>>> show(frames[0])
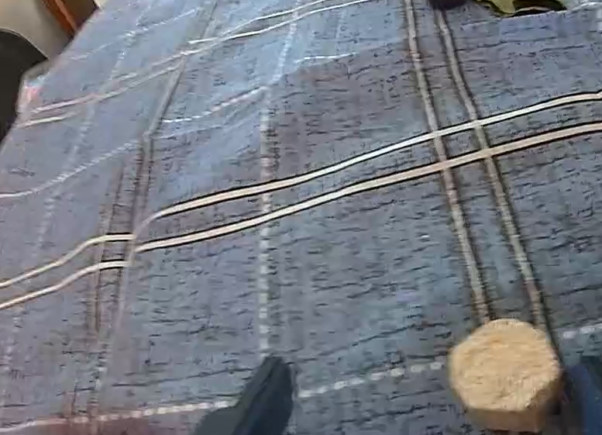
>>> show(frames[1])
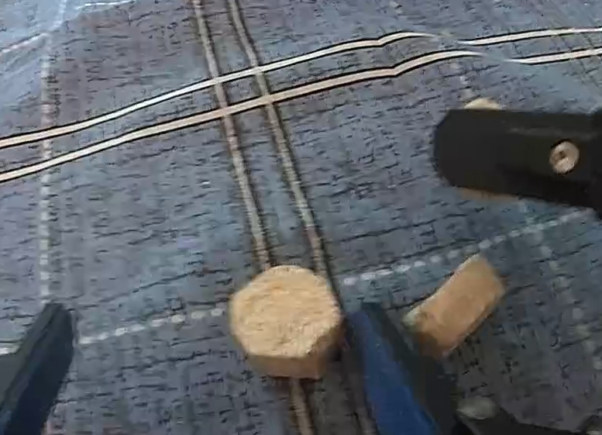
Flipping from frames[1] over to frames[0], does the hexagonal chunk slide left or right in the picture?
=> right
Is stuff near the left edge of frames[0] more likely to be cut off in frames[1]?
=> yes
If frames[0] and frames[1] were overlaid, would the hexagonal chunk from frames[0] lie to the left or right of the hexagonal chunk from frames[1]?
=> right
